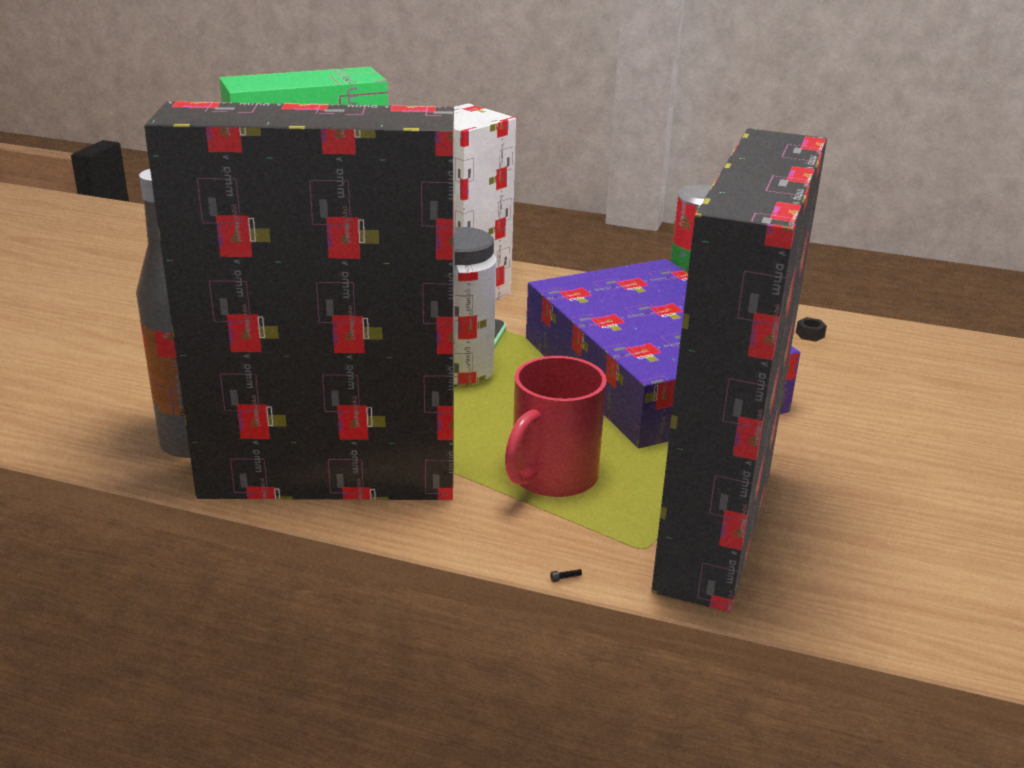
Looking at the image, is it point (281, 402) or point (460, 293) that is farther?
point (460, 293)

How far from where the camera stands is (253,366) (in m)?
0.793

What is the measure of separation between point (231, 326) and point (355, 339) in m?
0.087

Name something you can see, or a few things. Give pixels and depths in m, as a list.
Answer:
- box [734,361]: 0.663 m
- nut [811,329]: 1.108 m

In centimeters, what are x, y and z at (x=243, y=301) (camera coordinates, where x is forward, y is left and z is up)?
(76.7, 18.8, 5.8)

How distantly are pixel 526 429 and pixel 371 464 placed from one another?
0.123 metres

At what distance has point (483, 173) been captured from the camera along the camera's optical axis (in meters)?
1.090

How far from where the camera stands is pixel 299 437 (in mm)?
824

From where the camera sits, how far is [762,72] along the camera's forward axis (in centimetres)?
362.6

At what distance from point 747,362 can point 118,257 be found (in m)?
0.843

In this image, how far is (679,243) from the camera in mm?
1109

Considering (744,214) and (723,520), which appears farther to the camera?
(723,520)

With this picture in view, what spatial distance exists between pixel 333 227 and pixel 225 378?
145 millimetres

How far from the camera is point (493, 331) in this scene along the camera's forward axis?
1002 mm

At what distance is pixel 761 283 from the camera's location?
2.082ft

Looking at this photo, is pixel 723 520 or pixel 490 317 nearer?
pixel 723 520

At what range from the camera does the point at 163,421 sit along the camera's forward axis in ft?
2.913

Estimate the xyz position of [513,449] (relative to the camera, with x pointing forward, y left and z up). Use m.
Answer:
(0.814, -0.001, -0.049)
